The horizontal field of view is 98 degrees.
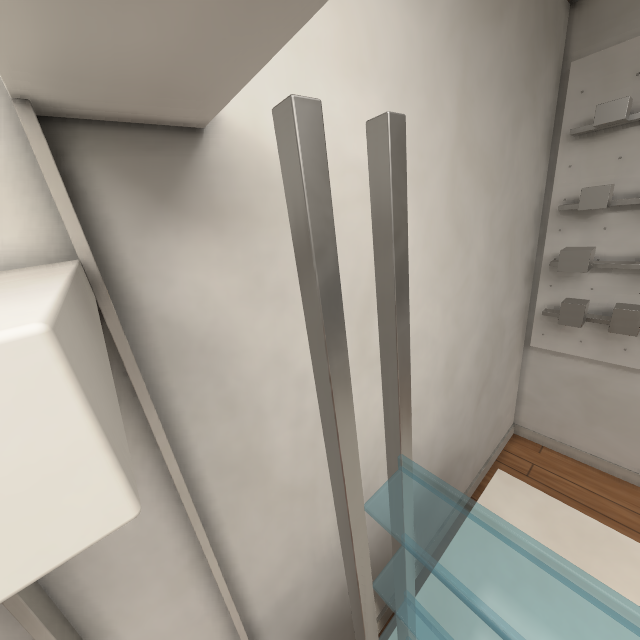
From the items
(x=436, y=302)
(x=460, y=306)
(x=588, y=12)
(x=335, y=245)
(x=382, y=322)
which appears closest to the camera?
(x=335, y=245)

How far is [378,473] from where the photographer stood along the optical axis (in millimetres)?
1011

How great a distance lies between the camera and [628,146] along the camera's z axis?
1.28 meters

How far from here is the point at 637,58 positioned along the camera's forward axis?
1192 mm

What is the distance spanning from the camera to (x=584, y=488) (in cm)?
172.7

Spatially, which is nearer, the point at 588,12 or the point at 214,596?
the point at 214,596

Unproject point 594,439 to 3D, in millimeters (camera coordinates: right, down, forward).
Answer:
(1780, 775, 1800)

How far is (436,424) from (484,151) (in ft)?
3.73

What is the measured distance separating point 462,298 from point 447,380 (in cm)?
36.9

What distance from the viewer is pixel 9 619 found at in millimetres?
412

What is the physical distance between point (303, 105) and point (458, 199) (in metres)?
1.03

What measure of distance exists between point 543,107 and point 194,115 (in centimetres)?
175.4

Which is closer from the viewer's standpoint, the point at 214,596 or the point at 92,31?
the point at 92,31

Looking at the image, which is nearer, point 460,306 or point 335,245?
point 335,245

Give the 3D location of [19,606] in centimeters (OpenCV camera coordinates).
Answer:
(-40.7, 38.8, 37.6)

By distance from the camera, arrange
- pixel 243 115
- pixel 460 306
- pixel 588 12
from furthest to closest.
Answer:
pixel 588 12, pixel 460 306, pixel 243 115

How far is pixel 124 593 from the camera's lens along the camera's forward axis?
0.51 metres

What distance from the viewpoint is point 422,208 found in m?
0.88

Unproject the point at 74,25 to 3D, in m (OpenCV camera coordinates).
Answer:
(-0.186, -0.223, 0.210)

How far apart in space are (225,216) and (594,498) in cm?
249.8

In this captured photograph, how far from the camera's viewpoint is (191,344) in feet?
1.65

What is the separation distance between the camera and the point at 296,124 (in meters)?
0.17

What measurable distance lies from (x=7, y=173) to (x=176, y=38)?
0.898 ft
